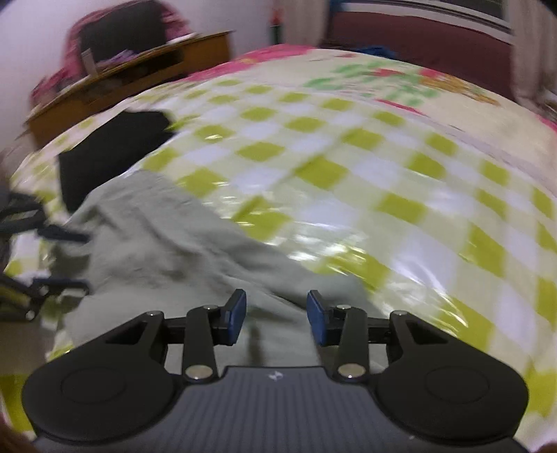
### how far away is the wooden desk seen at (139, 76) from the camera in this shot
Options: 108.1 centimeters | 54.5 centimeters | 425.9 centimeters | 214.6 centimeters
108.1 centimeters

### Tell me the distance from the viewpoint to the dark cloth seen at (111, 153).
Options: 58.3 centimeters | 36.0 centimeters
36.0 centimeters

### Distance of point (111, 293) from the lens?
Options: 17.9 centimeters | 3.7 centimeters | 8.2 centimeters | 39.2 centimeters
17.9 centimeters

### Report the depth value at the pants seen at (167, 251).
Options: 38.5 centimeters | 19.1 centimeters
19.1 centimeters

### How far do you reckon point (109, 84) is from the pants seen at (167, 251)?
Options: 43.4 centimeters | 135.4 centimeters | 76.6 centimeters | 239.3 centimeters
135.4 centimeters

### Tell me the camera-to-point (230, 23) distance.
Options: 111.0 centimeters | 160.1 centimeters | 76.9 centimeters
160.1 centimeters

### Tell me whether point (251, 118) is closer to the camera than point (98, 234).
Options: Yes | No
No

